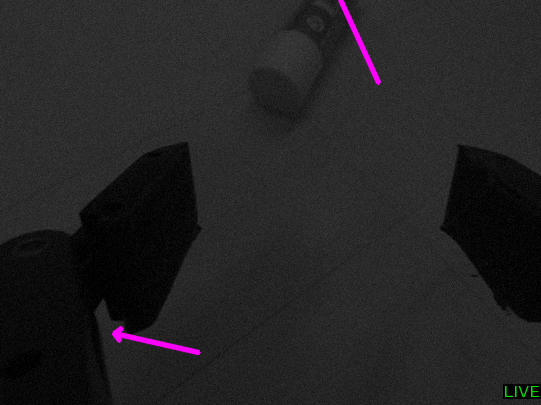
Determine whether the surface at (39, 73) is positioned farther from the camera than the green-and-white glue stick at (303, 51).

yes

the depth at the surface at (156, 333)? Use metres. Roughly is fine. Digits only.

0.12

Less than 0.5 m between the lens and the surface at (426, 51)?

yes

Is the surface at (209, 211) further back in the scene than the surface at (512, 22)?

no

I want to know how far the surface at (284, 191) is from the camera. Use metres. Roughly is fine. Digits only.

0.15

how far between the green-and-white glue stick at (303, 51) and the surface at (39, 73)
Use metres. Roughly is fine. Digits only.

0.13

